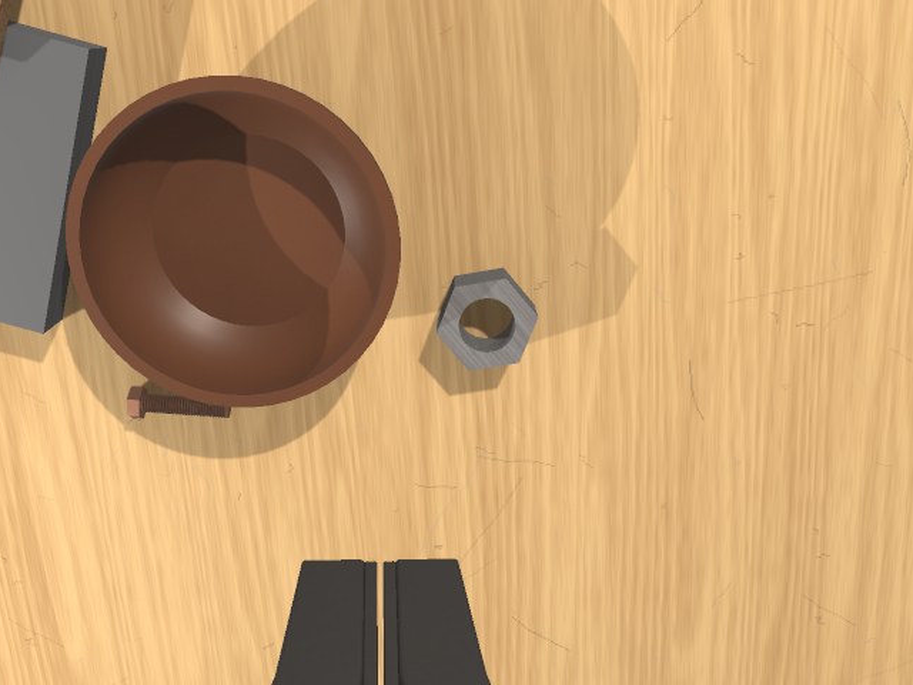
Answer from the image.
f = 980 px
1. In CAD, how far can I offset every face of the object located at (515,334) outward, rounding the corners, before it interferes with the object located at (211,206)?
19 mm
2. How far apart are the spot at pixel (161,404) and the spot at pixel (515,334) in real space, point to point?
111 mm
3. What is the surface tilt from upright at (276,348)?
46 deg
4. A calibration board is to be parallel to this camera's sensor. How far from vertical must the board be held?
72 deg
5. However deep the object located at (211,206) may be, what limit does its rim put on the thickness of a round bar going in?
83 mm
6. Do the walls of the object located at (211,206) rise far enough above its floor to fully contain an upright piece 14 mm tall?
yes
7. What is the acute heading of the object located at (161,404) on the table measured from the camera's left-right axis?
4 deg
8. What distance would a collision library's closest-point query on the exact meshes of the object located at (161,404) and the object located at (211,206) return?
16 mm
